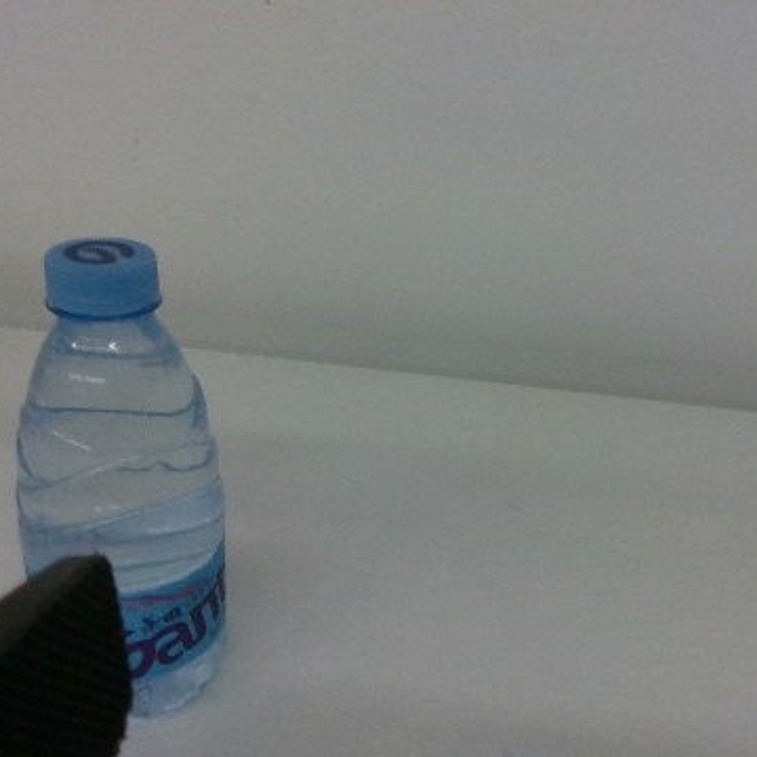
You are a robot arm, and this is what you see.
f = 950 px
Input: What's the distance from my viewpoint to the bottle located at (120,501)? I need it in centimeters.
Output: Roughly 29.2 cm.
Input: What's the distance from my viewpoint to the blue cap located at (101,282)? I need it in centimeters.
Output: Roughly 26.9 cm.
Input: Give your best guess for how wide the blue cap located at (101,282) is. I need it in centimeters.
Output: Something like 3.0 cm.
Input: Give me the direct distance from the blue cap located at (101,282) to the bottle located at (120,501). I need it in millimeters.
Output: It's about 69 mm.
